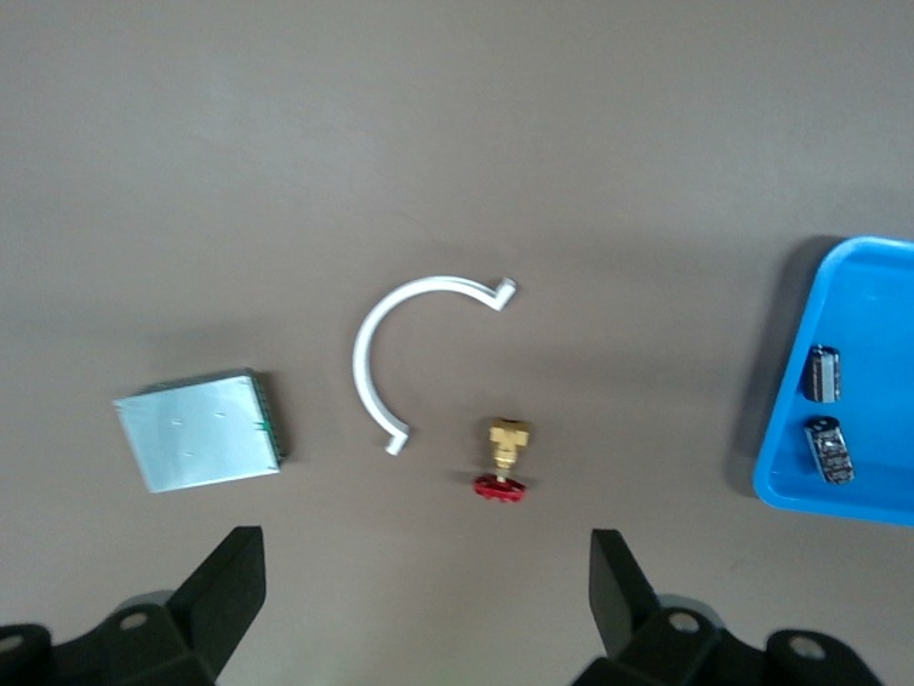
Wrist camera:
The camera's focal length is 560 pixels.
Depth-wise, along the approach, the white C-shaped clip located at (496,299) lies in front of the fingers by 33.3 cm.
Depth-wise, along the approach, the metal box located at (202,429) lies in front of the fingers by 34.6 cm.
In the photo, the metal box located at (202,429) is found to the left of the gripper.
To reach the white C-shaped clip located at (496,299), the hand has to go right.
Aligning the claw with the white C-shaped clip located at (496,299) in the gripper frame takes 4.0 cm to the right and 7.7 cm up.
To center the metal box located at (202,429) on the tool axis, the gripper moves 23.2 cm to the left and 4.3 cm down.
